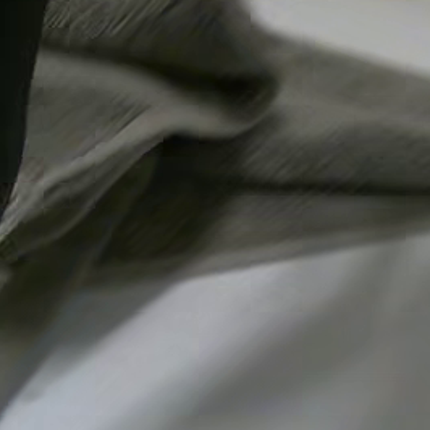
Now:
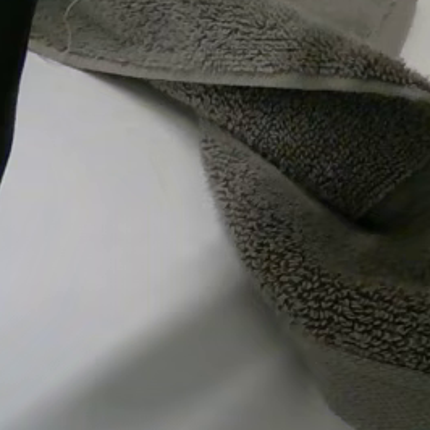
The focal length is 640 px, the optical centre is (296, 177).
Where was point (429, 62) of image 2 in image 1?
out of view
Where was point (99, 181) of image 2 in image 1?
out of view
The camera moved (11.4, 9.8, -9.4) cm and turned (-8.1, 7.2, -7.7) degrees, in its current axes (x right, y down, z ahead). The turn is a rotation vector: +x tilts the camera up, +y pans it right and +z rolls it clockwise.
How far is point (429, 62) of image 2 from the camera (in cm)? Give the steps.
Match in image 1: out of view, so can't triangulate
Depth by eye ≈ 39.6 cm
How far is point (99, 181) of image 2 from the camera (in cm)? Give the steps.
Match in image 1: out of view, so can't triangulate
Depth by eye ≈ 22.3 cm
